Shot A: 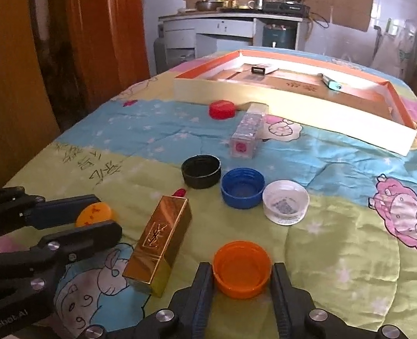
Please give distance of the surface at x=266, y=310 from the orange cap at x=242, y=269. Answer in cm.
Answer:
2.5 cm.
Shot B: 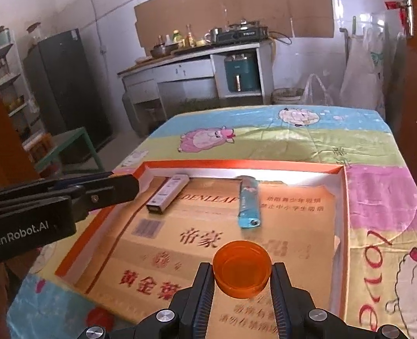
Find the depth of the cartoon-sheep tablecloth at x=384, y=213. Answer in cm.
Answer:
21.6 cm.
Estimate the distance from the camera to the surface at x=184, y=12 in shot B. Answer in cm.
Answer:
185.2 cm.
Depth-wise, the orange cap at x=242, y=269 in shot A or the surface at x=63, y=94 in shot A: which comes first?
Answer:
The orange cap at x=242, y=269 in shot A.
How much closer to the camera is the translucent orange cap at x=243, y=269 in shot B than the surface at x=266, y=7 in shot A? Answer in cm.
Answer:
128.4 cm.
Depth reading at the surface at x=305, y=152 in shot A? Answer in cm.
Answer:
20.1 cm.
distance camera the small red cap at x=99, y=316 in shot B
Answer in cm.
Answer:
18.7 cm.
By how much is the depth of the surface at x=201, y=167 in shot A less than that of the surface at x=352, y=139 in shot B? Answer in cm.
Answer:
17.7 cm.
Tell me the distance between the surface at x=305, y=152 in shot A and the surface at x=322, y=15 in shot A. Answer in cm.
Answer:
211.3 cm.
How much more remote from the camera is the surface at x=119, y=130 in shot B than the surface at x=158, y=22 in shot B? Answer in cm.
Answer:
87.5 cm.
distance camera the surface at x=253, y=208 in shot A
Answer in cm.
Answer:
15.6 cm.
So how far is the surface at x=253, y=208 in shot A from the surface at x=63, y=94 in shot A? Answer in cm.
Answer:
31.8 cm.
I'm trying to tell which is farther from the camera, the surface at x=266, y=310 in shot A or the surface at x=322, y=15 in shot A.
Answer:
The surface at x=322, y=15 in shot A.
